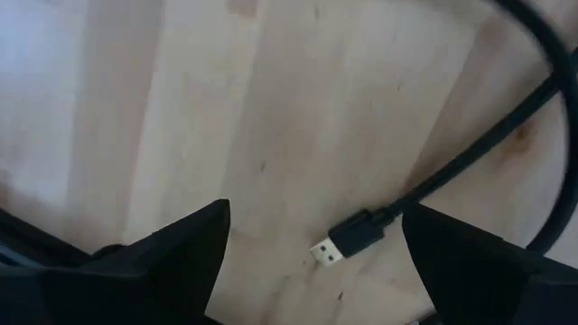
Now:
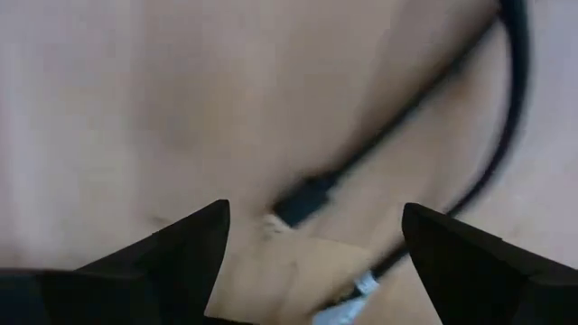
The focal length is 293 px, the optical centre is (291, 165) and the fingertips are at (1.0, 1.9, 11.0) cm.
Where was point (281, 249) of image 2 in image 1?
[331, 278]
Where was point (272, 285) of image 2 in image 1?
[316, 315]
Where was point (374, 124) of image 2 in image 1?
[433, 165]
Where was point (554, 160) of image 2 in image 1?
out of view
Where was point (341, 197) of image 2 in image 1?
[395, 233]
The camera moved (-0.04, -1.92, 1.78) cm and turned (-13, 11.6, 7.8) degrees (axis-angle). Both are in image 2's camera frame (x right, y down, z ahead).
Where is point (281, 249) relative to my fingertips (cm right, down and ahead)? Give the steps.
Match in image 1: (331, 278)
Lens distortion: small
With the camera's turn undone = (331, 278) rotated by (13, -11.6, -7.8) degrees = (280, 204)
Disparity in y = 204 - 249 = -45 px
Pixels from centre = 204 - 165 = 39 px
Depth = (focal length * move down - pixels from centre * move ahead) / disparity = (293 * (-1.92) - 39 * 1.78) / (-45) = (-562.56 - 69.42) / (-45) = -631.98 / (-45) = 14.0 cm
Right of the camera = (x - centre x) * depth / focal length = (281 - 291) * 14.0 / 293 = -0.5 cm
Down from the camera = (y - centre y) * depth / focal length = (249 - 165) * 14.0 / 293 = 4.0 cm
Offset = (right, down, depth) - fingertips = (-0.5, 4.0, 14.0) - (1.0, 1.9, 11.0) = (-1.5, 2.1, 3.0) cm
Would closing now pinch that exact spot? no
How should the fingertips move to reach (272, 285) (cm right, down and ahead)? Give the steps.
Match in image 1: (316, 315)
Lens distortion: small
With the camera's turn undone = (316, 315) rotated by (13, -11.6, -7.8) degrees = (271, 238)
Disparity in y = 238 - 285 = -47 px
Pixels from centre = 238 - 165 = 73 px
Depth = (focal length * move down - pixels from centre * move ahead) / disparity = (293 * (-1.92) - 73 * 1.78) / (-47) = (-562.56 - 129.94) / (-47) = -692.5 / (-47) = 14.7 cm
Right of the camera = (x - centre x) * depth / focal length = (272 - 291) * 14.7 / 293 = -1.0 cm
Down from the camera = (y - centre y) * depth / focal length = (285 - 165) * 14.7 / 293 = 6.0 cm
Offset = (right, down, depth) - fingertips = (-1.0, 6.0, 14.7) - (1.0, 1.9, 11.0) = (-2.0, 4.1, 3.7) cm
Would closing now pinch that exact spot? no
